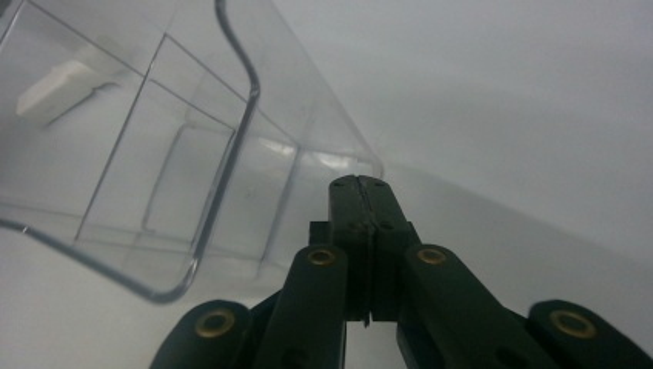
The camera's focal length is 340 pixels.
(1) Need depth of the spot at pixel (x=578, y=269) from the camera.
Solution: 10.4 centimeters
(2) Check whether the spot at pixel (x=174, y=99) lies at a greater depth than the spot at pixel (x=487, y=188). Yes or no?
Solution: yes
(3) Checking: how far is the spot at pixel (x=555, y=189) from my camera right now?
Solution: 11.2 centimeters
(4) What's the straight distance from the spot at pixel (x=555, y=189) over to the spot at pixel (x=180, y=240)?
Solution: 17.2 centimeters
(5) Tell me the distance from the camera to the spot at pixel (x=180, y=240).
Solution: 18.0 centimeters
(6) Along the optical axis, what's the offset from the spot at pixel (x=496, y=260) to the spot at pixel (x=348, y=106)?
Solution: 3.9 centimeters
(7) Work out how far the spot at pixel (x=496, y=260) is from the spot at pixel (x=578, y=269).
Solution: 2.3 centimeters
